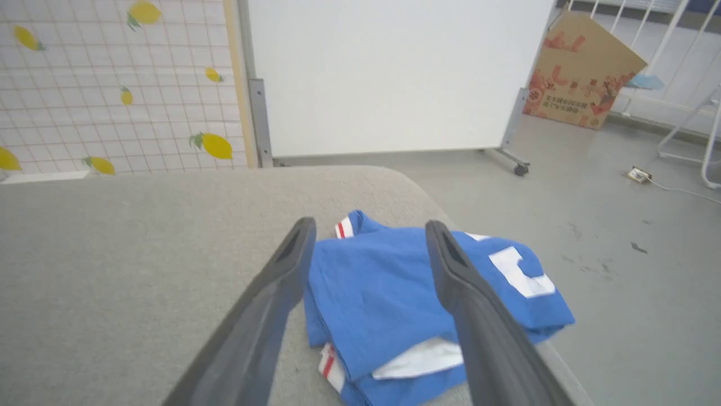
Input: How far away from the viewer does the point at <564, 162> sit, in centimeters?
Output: 132.3 cm or so.
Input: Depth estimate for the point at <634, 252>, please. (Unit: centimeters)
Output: Looks like 81.7 cm.
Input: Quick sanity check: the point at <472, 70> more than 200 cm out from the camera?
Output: No
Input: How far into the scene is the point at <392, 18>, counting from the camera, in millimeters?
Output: 865 mm.
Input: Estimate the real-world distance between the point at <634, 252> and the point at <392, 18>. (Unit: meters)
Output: About 1.043 m, straight-line.
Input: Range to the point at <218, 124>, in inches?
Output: 30.0 in.
